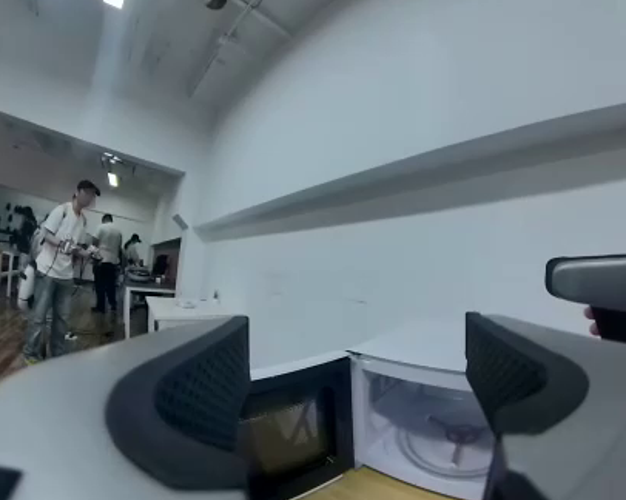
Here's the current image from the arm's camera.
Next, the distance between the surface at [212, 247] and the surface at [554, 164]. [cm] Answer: 264.1
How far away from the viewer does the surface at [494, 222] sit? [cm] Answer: 56.8
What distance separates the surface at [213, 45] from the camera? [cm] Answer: 180.4
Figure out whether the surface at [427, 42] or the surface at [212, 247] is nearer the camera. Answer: surface at [427, 42]
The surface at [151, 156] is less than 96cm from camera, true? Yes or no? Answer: no
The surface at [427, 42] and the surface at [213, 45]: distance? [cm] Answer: 232.6
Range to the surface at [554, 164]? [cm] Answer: 41.7
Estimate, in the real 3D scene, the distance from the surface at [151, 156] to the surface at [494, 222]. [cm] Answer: 307.3
